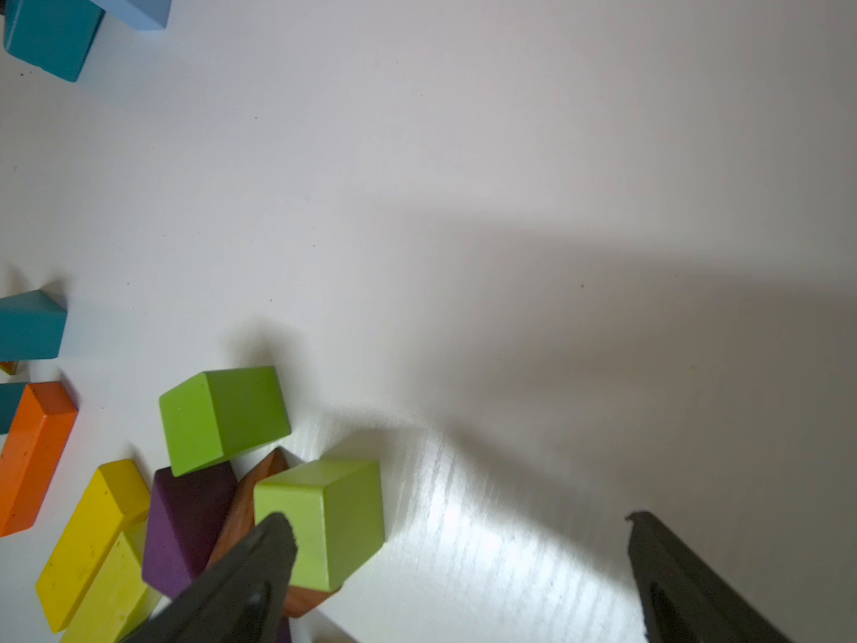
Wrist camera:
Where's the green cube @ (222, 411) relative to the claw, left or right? left
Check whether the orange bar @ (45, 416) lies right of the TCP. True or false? False.
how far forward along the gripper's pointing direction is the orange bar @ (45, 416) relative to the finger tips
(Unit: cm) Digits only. 9.8
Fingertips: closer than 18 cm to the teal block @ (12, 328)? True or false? False.
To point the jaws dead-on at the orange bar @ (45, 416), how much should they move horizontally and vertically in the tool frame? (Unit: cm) left by 22.3, then down by 4.4
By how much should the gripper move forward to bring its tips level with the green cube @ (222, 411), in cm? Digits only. 4.3
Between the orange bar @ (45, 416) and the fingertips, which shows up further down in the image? The fingertips.
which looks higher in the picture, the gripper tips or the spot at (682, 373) The spot at (682, 373).
